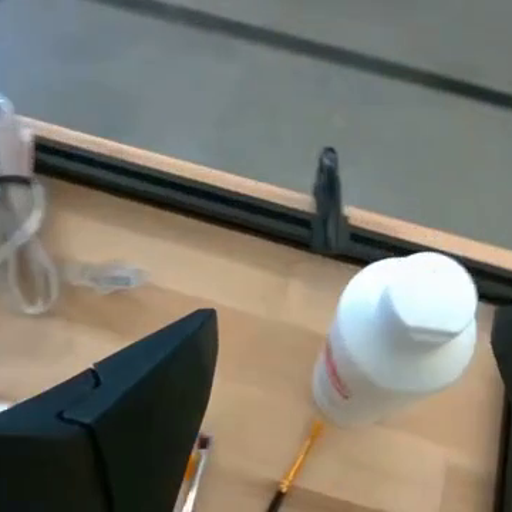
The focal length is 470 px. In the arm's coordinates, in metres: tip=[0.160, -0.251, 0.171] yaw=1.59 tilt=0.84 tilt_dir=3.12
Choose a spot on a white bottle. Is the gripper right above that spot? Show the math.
White bottle: pixel (400, 339)
Where the gripper would land: (343, 387)
Gap right in the picture ~ 0.014 m
Gap up in the picture ~ 0.007 m
Picture right, in the arm's axes = (cos(yaw), sin(yaw)) = (cos(1.59), sin(1.59)) = (-0.019, 1.000)
Picture up, in the arm's axes = (-sin(yaw), cos(yaw)) = (-1.000, -0.019)
Move = gap right * picture right + gap up * picture up = 0.014 * (-0.019, 1.000) + 0.007 * (-1.000, -0.019) = (-0.007, 0.014) m
New position = tip + move = (0.160, -0.251) + (-0.007, 0.014) = (0.153, -0.237) m
Length of the move = sqrt((-0.007)**2 + 0.014**2) = 0.016 m
Lined up (within 0.02 m)? 0.016 < 0.02, so yes
